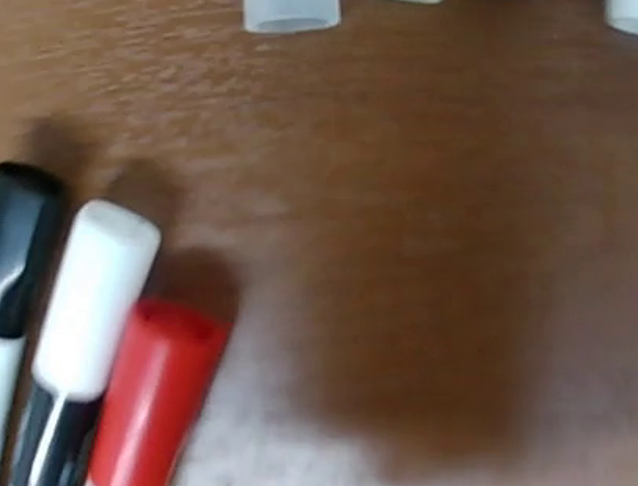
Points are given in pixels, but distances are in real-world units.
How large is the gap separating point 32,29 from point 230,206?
0.054 metres

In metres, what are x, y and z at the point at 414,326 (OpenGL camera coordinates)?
(0.016, -0.015, -0.115)

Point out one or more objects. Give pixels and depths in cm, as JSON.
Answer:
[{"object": "white cap", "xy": [99, 291], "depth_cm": 10.9}, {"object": "black cap", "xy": [13, 243], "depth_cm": 11.0}]

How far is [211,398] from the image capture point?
0.123 m

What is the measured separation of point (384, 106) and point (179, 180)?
3.8cm

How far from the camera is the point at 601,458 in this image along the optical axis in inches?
4.49

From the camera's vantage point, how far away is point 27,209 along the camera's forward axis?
0.109 meters

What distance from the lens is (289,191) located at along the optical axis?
0.114 m

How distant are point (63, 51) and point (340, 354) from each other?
0.253 ft

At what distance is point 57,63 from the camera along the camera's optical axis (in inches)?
4.59

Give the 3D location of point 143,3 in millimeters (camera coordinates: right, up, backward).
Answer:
(-32, 43, -112)

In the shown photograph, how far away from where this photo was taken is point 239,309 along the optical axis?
0.119 m

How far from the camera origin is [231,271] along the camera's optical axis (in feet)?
0.388

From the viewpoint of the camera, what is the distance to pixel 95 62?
11.5 cm
